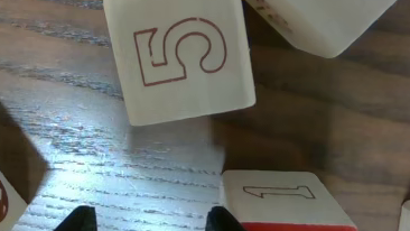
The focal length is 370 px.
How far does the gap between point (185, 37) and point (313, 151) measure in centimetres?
6.3

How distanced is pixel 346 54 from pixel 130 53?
0.067 m

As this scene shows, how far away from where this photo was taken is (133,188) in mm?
120

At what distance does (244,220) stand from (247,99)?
0.100 ft

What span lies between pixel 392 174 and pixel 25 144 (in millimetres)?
117

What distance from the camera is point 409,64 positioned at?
115mm

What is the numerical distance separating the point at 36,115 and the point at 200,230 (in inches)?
2.62

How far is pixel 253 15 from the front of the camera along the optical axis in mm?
107

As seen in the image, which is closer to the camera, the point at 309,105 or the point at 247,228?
the point at 247,228

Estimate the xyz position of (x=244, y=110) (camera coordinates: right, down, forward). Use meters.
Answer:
(0.012, -0.002, 0.115)

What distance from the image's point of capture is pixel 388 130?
12.0 cm

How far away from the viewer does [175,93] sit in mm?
81

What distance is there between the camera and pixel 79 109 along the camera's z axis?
111mm

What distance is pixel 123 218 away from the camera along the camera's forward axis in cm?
12.3

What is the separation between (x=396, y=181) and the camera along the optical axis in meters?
0.125

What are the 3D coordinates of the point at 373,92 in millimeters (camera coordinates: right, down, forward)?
(49, -7, 117)

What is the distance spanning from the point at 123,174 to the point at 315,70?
0.222 ft

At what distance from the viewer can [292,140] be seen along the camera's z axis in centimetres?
11.9

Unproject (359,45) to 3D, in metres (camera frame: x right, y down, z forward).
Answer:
(0.044, -0.020, 0.112)

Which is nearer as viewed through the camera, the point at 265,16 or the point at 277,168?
the point at 265,16

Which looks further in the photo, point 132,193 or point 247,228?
point 132,193
